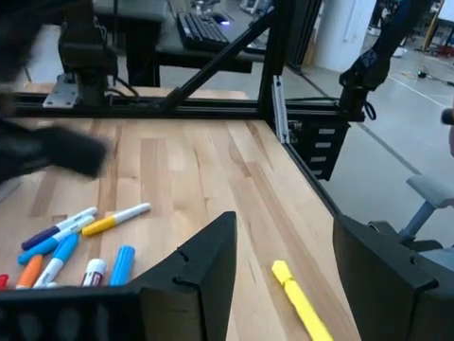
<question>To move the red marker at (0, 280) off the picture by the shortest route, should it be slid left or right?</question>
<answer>left</answer>
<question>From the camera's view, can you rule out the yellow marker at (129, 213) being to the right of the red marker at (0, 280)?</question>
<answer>no</answer>
